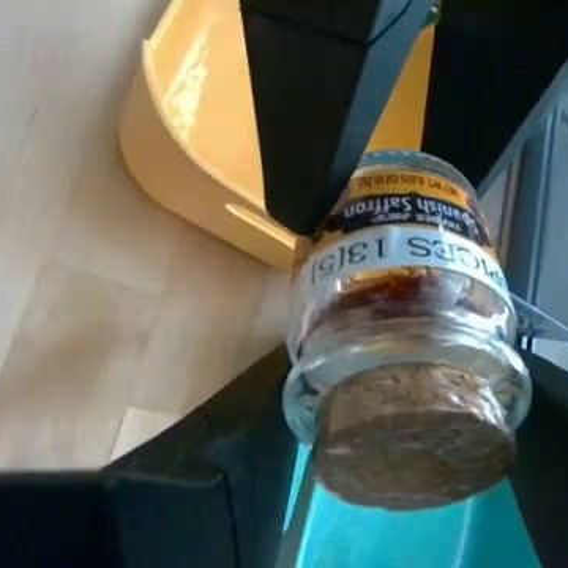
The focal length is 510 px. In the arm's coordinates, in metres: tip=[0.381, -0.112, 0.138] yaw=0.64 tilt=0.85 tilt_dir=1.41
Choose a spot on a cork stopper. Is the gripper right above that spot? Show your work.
Cork stopper: pixel (409, 434)
Spot straight below the gripper: (143, 374)
Error right in the picture: about -0.022 m, ignoring height (the point only appears right of the landing spot because of the viewpoint)
Error up in the picture: about -0.009 m
Picture right, in the arm's axes = (cos(yaw), sin(yaw)) = (cos(0.64), sin(0.64)) = (0.802, 0.597)
Picture up, in the arm's axes = (-sin(yaw), cos(yaw)) = (-0.597, 0.802)
Move = error right * picture right + error up * picture up = -0.022 * (0.802, 0.597) + (-0.009) * (-0.597, 0.802) = (-0.012, -0.020) m
Target = tip + move = (0.381, -0.112) + (-0.012, -0.020) = (0.369, -0.132) m
Length of the move = sqrt((-0.012)^2 + (-0.020)^2) = 0.023 m
Lined up (within 0.02 m)? 0.023 >= 0.02, so no
